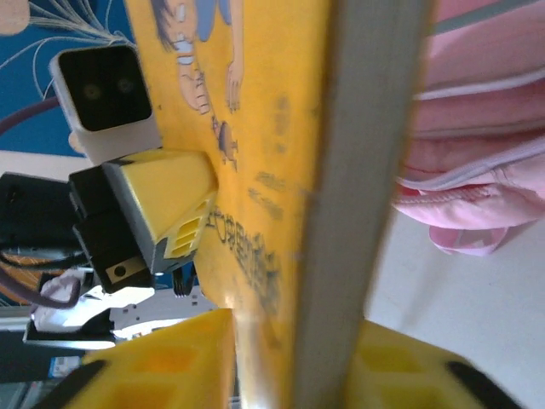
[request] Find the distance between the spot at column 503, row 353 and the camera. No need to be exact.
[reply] Around 27 centimeters.
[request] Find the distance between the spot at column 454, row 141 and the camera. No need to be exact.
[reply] Around 26 centimeters.
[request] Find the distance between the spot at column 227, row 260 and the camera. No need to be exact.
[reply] Around 12 centimeters.
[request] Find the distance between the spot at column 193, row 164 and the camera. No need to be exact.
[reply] Around 13 centimeters.
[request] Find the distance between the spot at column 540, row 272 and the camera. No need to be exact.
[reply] Around 24 centimeters.
